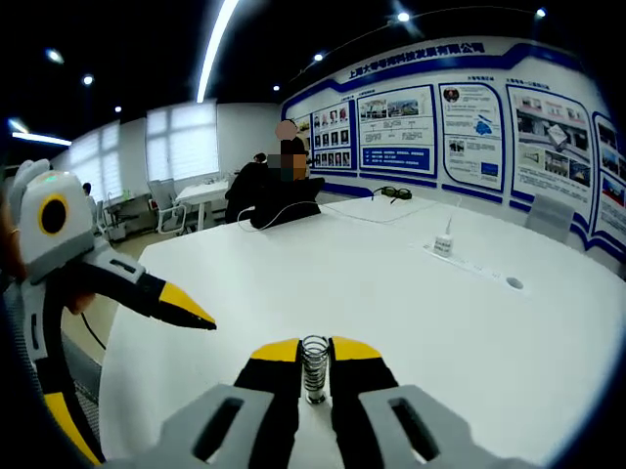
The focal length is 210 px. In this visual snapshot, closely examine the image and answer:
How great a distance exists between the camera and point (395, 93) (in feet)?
6.053

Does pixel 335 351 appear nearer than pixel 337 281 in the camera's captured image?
Yes

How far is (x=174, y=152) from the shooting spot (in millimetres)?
3316

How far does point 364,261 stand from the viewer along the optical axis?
360 millimetres

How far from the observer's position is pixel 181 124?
10.444 ft

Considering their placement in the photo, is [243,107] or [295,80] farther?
[243,107]

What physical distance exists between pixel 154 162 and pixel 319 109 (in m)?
3.574

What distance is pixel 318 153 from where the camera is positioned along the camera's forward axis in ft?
11.345

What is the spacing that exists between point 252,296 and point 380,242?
0.949 ft

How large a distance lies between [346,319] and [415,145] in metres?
2.324

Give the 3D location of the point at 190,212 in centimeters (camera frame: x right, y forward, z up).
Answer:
(-140.9, 196.9, 32.6)

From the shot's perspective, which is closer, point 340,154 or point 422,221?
point 422,221

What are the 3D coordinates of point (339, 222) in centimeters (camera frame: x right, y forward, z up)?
(6.6, 58.3, 5.5)

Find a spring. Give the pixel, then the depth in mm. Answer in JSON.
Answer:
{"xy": [315, 367], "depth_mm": 107}

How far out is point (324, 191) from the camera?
3.670m

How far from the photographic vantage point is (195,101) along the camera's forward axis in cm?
313.3

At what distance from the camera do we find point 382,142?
89.75 inches

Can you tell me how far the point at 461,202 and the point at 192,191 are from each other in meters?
2.914
